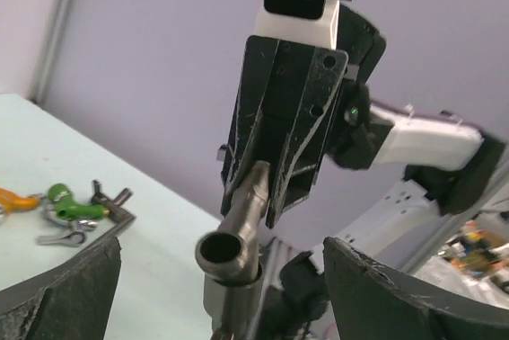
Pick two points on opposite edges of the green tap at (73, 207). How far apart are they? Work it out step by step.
Real size ≈ 8.7 cm
Endpoints: (46, 192), (93, 219)
Size in the image = √((93 - 46)² + (219 - 192)²) = 54 px
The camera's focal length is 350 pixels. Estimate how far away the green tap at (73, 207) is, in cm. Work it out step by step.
Distance from the camera = focal length × real size / size in the image = 350 × 8.7 / 54 = 56.4 cm
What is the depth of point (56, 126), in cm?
82.0
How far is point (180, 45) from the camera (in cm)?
79.1
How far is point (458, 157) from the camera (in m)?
0.448
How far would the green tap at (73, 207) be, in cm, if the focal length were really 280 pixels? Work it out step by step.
Distance from the camera = focal length × real size / size in the image = 280 × 8.7 / 54 = 45.1 cm
